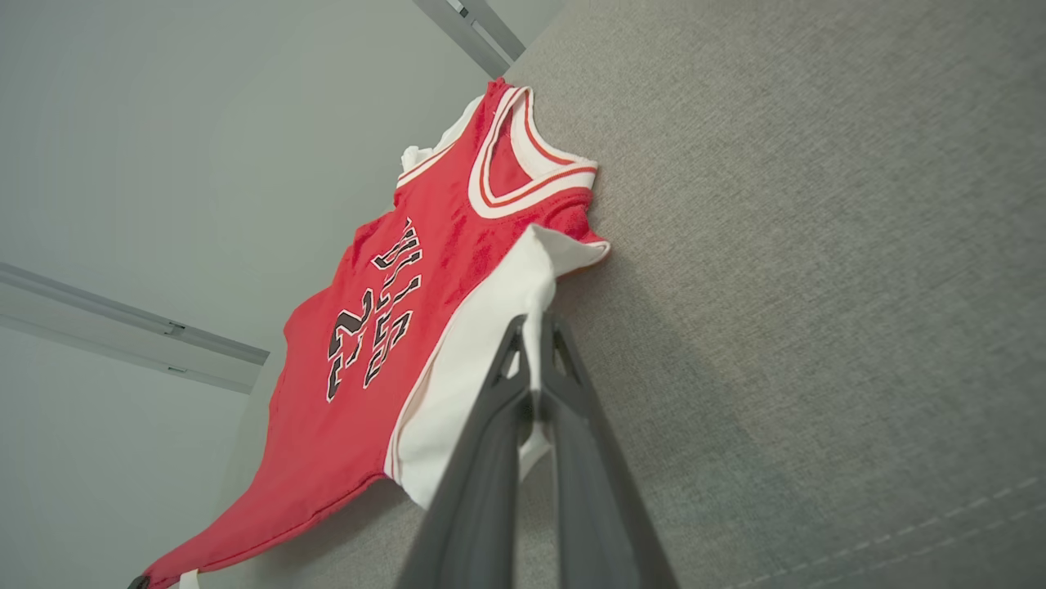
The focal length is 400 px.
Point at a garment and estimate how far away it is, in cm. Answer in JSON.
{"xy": [452, 264], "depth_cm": 26.5}
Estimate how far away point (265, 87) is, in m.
0.676
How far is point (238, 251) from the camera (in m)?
0.890
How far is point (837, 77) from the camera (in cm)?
15.2
